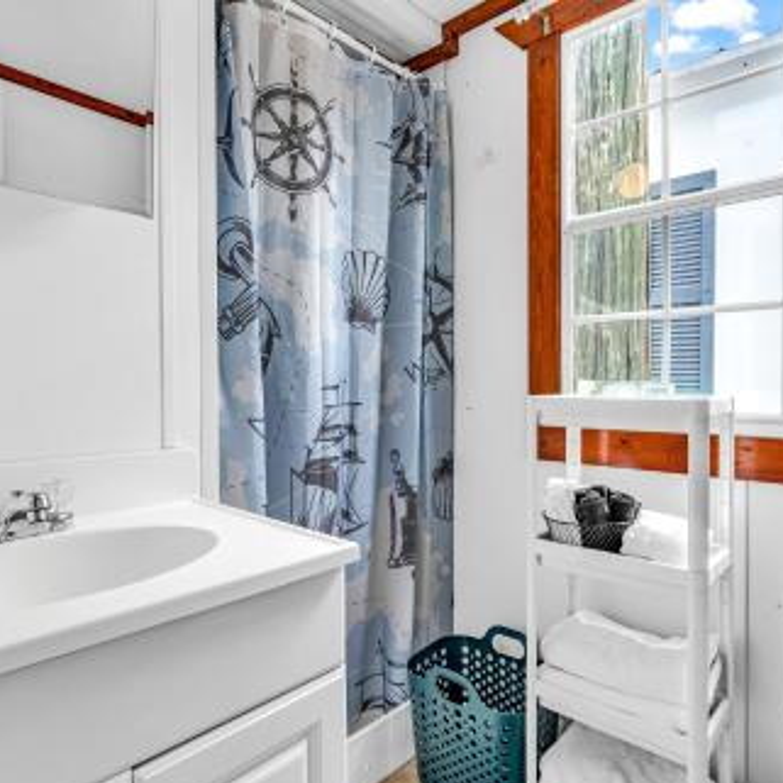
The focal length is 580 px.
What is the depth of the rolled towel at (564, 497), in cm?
127.6
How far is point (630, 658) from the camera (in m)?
1.26
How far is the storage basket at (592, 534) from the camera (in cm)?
121.1
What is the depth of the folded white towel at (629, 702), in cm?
121.3
